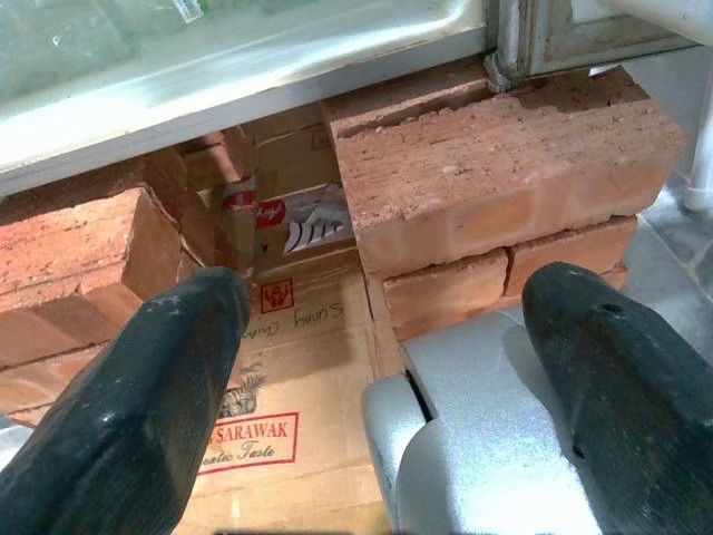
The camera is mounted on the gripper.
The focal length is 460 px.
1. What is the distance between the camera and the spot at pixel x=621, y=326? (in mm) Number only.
69
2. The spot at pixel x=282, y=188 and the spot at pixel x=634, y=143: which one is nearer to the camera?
spot at pixel x=634, y=143
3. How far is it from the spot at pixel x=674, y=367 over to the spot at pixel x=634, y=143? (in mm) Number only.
264
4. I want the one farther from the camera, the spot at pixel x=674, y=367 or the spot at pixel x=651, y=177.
spot at pixel x=651, y=177
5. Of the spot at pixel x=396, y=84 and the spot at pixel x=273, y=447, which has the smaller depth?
spot at pixel x=396, y=84
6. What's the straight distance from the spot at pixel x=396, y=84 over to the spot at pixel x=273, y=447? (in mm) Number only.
331
